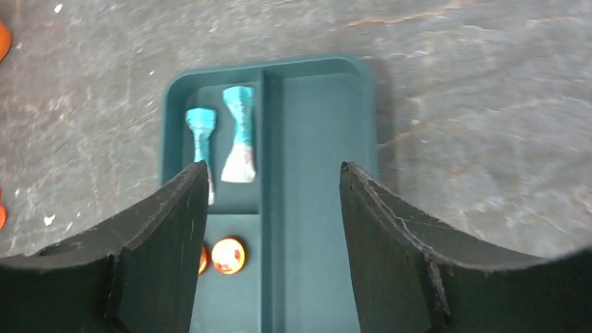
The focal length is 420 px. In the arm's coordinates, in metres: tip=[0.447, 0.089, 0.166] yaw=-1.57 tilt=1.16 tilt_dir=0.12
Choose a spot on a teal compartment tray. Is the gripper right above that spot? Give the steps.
Teal compartment tray: pixel (272, 309)
Spot straight below the gripper: (335, 201)
Offset right in the picture ≈ -0.046 m
Offset up in the picture ≈ -0.072 m
Picture right, in the arm's axes = (cos(yaw), sin(yaw)) = (cos(-1.57), sin(-1.57)) = (0.001, -1.000)
Picture up, in the arm's axes = (-sin(yaw), cos(yaw)) = (1.000, 0.001)
Move = offset right * picture right + offset up * picture up = -0.046 * (0.001, -1.000) + (-0.072) * (1.000, 0.001) = (-0.072, 0.046) m
Target = tip + move = (0.447, 0.089) + (-0.072, 0.046) = (0.375, 0.135) m
Length of the move = sqrt((-0.072)^2 + 0.046^2) = 0.085 m
Lined up (within 0.02 m)? 0.085 >= 0.02, so no
